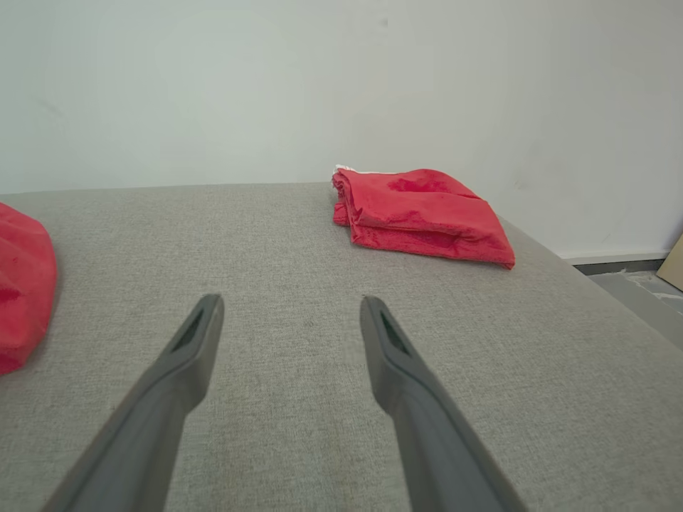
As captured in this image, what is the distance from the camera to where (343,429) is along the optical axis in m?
0.174

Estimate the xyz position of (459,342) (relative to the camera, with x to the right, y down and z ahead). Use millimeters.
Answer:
(77, 57, 235)

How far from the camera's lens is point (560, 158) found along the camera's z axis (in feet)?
2.586

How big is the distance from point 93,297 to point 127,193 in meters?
0.225

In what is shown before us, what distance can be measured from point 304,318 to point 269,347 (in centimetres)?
3.4

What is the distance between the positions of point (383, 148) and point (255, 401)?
1.930ft

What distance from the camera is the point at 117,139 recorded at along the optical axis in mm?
553

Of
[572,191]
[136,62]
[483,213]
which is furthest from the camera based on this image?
[572,191]

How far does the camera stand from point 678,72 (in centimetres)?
75.5

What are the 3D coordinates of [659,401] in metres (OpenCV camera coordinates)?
(0.197, 0.090, 0.224)

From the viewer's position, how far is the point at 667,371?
24.8 cm

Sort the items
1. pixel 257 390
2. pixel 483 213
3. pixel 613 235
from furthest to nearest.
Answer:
pixel 613 235, pixel 483 213, pixel 257 390

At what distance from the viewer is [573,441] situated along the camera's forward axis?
0.192 meters

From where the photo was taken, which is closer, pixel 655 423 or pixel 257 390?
pixel 257 390

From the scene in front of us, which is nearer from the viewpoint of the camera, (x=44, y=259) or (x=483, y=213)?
(x=44, y=259)

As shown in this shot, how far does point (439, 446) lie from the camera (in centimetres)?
6.6

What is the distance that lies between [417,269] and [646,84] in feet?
2.566

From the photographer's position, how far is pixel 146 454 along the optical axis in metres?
0.054

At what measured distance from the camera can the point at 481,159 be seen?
742 millimetres

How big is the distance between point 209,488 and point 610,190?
1.014 m

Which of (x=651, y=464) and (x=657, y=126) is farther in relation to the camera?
(x=657, y=126)

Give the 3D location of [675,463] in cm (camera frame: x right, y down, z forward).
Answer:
(18.2, 11.3, 19.2)

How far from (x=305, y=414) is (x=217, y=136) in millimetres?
546
